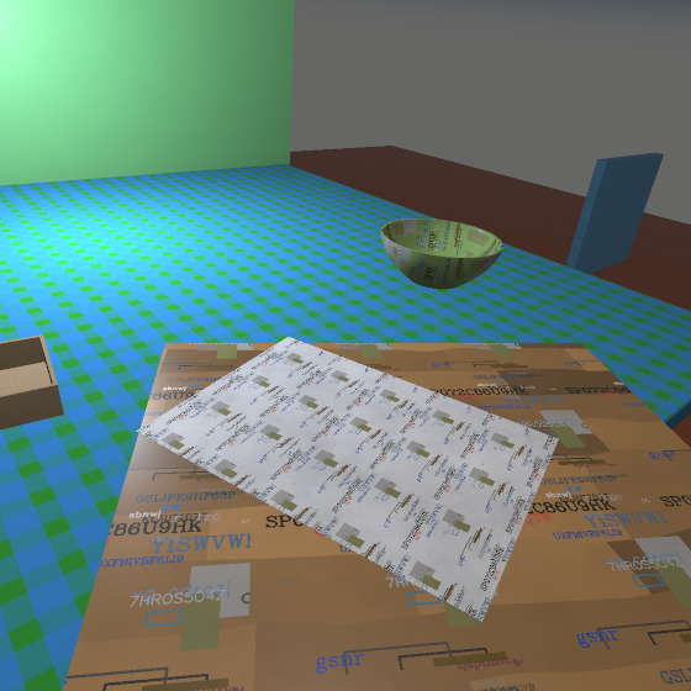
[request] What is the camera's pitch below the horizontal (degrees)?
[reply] 29
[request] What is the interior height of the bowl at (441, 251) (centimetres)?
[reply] 6
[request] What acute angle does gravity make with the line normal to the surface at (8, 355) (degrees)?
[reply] 90
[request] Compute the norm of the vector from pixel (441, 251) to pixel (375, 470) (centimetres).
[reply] 50
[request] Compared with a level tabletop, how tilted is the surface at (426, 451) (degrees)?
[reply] 0
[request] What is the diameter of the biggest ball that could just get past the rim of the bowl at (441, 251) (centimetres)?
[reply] 17
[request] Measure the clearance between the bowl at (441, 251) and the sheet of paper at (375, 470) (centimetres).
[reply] 20
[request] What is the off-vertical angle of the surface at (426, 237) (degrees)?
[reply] 32
